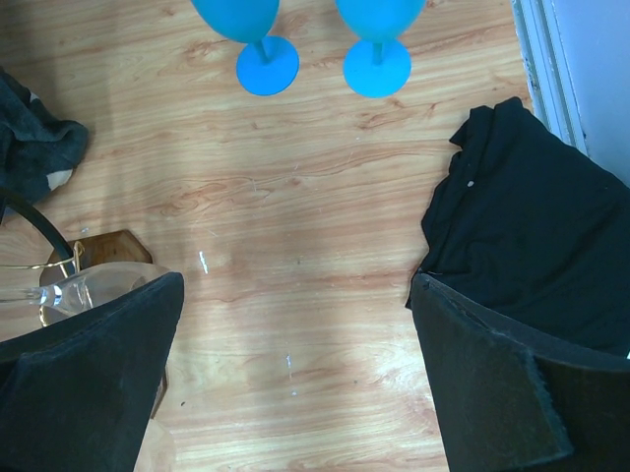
What's the camera depth reading for the black cloth at [532, 226]?
A: 17.5 cm
B: 68.2 cm
C: 134.6 cm
D: 34.6 cm
D

Distance from camera to the spot at [336, 295]: does it exceed 60 cm?
A: No
B: Yes
A

Tell me if the spot at [356, 259] is beyond 80 cm from the camera.
A: No
B: Yes
A

Let me check the distance from the spot at [553, 68] to the black cloth at [532, 226].
A: 11.7 cm
B: 21.7 cm
B

